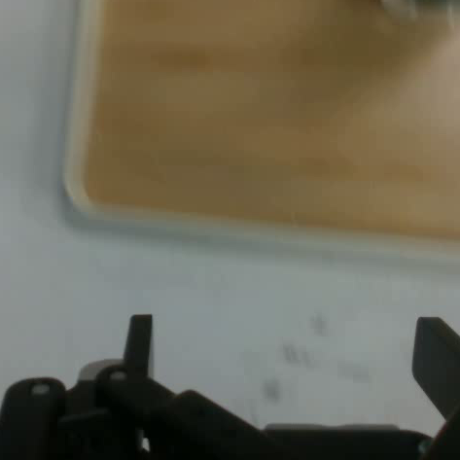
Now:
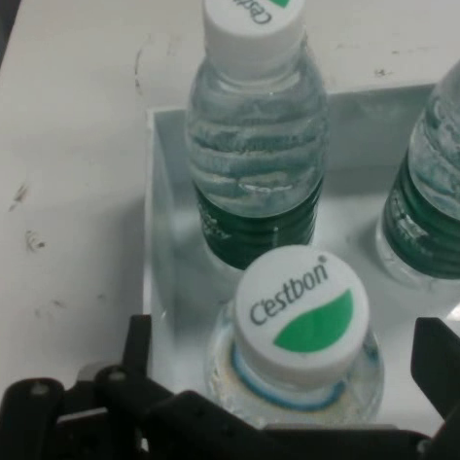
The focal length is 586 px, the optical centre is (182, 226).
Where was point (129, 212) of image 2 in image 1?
out of view
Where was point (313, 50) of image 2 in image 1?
out of view
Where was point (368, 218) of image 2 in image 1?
out of view
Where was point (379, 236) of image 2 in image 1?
out of view
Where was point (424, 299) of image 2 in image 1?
out of view
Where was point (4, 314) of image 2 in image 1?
out of view
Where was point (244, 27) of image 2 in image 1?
out of view
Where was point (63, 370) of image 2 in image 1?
out of view
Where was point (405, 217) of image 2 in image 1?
out of view
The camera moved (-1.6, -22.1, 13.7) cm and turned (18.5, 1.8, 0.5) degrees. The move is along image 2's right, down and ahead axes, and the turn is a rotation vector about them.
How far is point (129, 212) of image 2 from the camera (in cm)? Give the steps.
Match in image 1: out of view, so can't triangulate
Estimated depth: about 35.9 cm
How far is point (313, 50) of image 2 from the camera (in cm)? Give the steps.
Match in image 1: out of view, so can't triangulate
Estimated depth: about 39.0 cm
